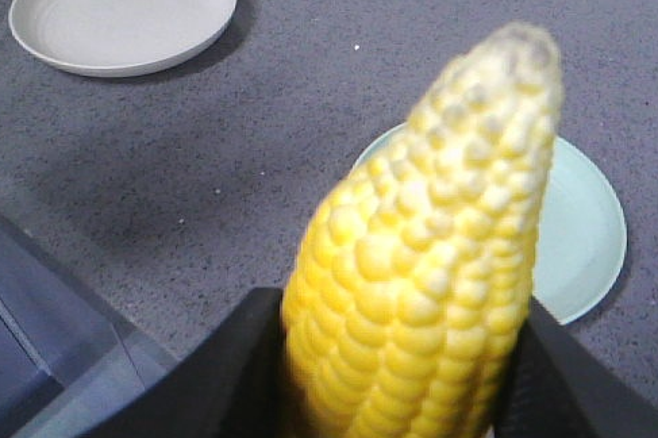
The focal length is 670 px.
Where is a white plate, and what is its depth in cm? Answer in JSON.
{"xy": [124, 7], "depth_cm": 64.6}
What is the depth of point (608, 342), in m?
0.431
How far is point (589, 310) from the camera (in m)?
0.445
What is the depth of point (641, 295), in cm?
45.6
